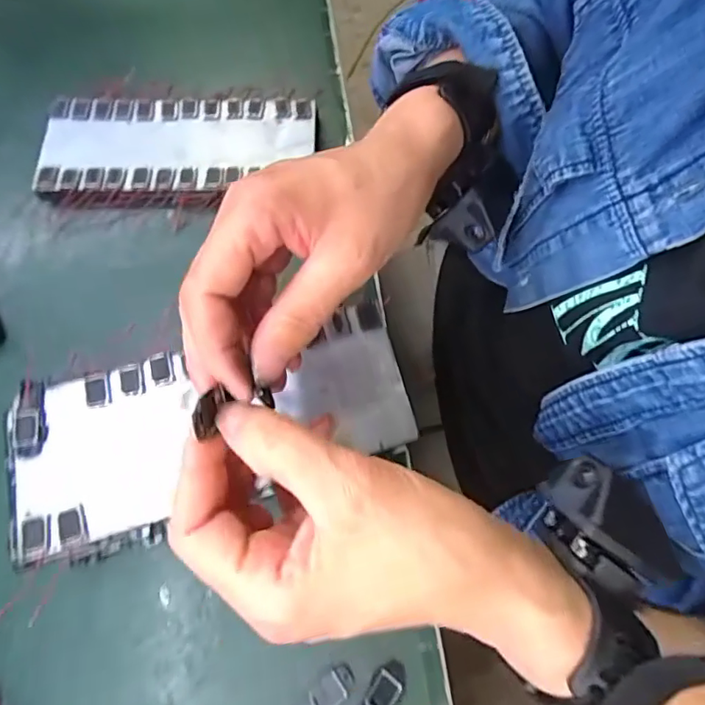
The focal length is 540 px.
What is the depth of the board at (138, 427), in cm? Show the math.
Opposite edges: (8, 487), (400, 373)
Actual size ≈ 21.3 cm
Apparent size = sqrt((400 - 8)^2 + (487 - 373)^2) = 408 px
Distance from the camera = focal length * actual size / apparent size = 540 * 21.3 / 408 = 28.2 cm
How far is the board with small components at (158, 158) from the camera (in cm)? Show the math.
Opposite edges: (38, 153), (315, 150)
Actual size ≈ 21.0 cm
Apparent size = sqrt((315 - 38)^2 + (153 - 150)^2) = 277 px
Distance from the camera = focal length * actual size / apparent size = 540 * 21.0 / 277 = 40.9 cm
